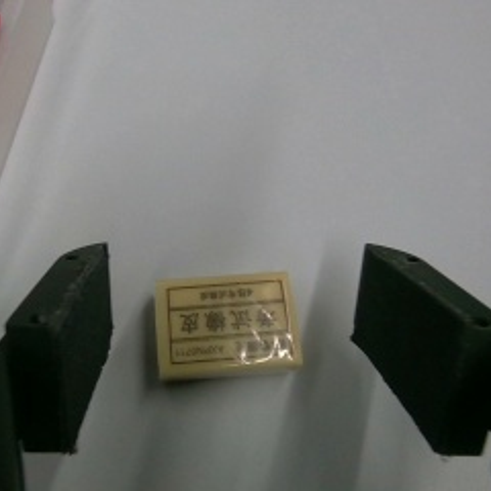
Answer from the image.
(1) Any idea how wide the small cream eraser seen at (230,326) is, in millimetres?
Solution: 23 millimetres
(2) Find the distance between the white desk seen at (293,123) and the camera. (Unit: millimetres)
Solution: Estimated at 141 millimetres.
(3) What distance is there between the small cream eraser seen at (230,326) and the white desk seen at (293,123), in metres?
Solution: I get 0.072 metres.
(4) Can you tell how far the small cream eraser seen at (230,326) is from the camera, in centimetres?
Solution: Its depth is about 10.5 centimetres.
